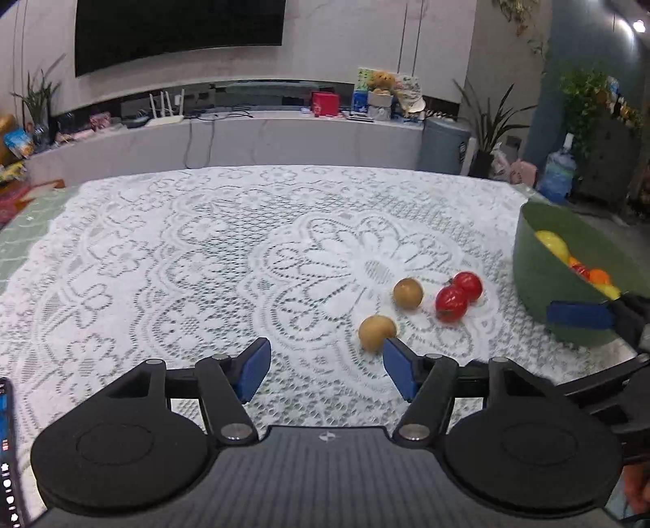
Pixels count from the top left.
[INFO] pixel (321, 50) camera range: 1.36 metres
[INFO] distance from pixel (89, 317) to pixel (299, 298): 0.20 metres
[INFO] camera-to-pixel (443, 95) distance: 1.63 metres
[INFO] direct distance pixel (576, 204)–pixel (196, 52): 3.06 metres
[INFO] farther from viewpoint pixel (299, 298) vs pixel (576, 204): pixel (576, 204)
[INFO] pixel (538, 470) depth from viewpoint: 0.04 metres
